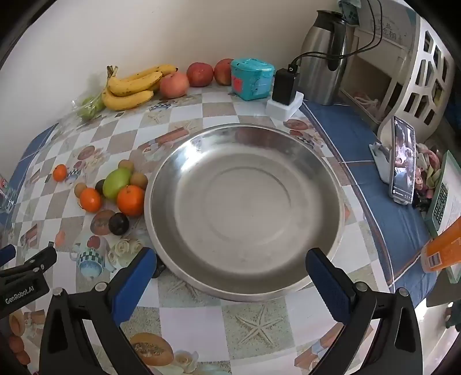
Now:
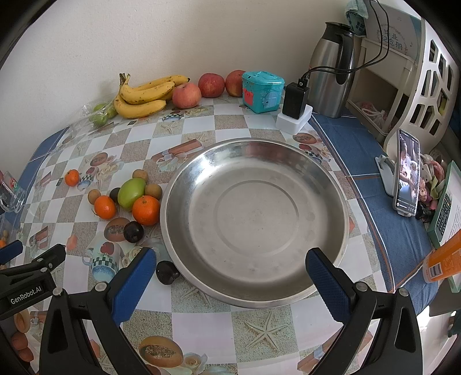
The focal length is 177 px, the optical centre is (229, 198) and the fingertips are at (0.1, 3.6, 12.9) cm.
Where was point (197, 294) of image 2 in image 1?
[184, 287]
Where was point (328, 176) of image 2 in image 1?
[321, 163]
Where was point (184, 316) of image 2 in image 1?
[173, 311]
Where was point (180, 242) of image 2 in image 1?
[165, 233]
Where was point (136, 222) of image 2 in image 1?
[121, 213]
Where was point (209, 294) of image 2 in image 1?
[197, 287]
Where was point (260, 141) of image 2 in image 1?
[248, 127]
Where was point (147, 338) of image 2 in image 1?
[136, 335]
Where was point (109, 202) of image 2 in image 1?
[94, 194]
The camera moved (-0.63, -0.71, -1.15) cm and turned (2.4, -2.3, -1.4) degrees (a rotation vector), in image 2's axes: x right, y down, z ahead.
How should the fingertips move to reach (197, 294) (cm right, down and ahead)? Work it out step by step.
Match in image 1: (184, 287)
Lens distortion: too large to triangulate
Depth ≈ 17.5 cm
Right of the camera ≈ -3.6 cm
Down from the camera ≈ 10.7 cm
Offset = (right, down, depth) - fingertips = (-3.6, 10.7, 17.5) - (0.1, 3.6, 12.9) = (-3.7, 7.1, 4.6) cm
Between the fingers? no
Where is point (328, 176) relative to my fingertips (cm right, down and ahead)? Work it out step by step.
Match in image 1: (321, 163)
Lens distortion: too large to triangulate
Depth ≈ 22.4 cm
Right of the camera ≈ 14.1 cm
Down from the camera ≈ -3.1 cm
Offset = (right, down, depth) - fingertips = (14.1, -3.1, 22.4) - (0.1, 3.6, 12.9) = (14.0, -6.7, 9.5) cm
Between the fingers? no
